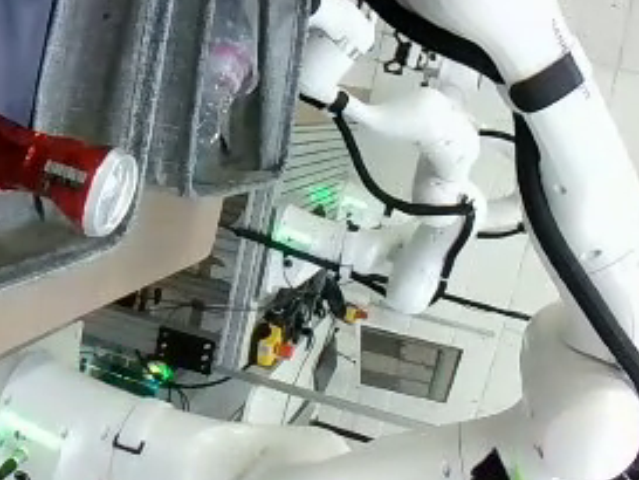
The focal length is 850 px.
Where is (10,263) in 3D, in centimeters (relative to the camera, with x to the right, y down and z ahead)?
(-17.6, 1.3, 46.5)

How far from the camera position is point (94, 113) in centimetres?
58.5

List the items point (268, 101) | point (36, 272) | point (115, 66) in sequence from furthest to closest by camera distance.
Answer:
point (268, 101)
point (115, 66)
point (36, 272)

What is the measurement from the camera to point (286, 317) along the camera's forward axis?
217.3 cm

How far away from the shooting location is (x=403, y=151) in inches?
75.42

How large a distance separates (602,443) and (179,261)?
0.52 metres

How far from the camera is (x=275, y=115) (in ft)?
3.07

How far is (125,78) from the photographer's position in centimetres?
57.7

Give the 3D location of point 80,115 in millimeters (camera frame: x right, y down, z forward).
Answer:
(-168, -90, 585)

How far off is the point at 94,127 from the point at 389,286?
1418 millimetres

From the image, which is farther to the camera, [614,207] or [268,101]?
[268,101]

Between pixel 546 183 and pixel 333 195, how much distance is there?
6.460ft

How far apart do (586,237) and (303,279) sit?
158.1 cm

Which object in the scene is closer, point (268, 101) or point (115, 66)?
point (115, 66)

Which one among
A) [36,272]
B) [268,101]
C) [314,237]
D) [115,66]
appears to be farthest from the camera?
[314,237]

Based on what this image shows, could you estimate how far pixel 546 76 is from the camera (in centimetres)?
57.1

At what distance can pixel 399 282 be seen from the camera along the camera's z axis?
1.92 meters

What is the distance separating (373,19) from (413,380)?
167.3 centimetres

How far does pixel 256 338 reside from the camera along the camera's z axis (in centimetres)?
212.2

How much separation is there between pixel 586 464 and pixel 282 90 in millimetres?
514

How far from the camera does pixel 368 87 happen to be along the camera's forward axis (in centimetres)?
170.9

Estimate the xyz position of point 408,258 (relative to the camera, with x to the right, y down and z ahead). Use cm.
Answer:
(20.0, 4.1, 189.0)
